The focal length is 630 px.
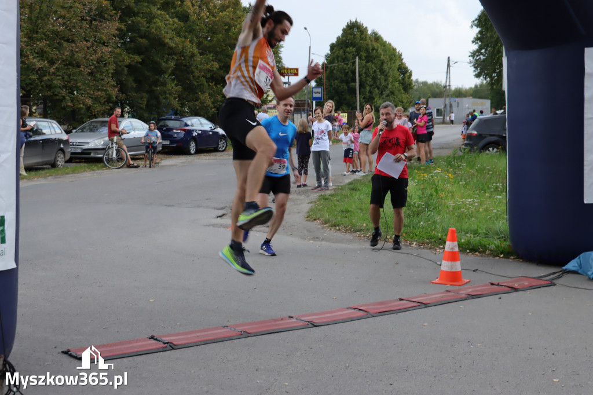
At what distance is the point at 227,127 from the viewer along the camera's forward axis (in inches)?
198

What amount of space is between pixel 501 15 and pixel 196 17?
2971 cm

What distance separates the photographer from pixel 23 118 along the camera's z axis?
58.7ft

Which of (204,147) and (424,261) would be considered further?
(204,147)

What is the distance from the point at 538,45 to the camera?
788 centimetres

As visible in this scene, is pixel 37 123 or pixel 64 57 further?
pixel 64 57

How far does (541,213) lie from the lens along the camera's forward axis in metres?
7.99

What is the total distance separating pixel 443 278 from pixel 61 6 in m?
21.2

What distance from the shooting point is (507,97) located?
845cm

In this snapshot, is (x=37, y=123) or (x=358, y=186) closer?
(x=358, y=186)

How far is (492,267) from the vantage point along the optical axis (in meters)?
8.21

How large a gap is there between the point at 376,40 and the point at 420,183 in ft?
224

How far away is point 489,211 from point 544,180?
3.39 m

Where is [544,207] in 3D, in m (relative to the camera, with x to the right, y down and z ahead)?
(3.13, 0.13, 7.96)

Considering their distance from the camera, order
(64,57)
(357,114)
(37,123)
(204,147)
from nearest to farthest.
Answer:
(357,114), (37,123), (64,57), (204,147)

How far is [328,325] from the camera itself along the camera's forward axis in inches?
225

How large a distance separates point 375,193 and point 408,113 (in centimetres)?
1398

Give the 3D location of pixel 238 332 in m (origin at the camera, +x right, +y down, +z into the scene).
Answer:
(-0.51, 1.17, 5.47)

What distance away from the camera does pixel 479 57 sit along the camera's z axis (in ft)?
187

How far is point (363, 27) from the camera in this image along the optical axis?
7056 cm

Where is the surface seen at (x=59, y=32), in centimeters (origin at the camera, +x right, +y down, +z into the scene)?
(-899, -625, 2388)

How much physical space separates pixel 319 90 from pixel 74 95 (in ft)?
42.4

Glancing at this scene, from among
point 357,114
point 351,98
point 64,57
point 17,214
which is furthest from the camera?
point 351,98
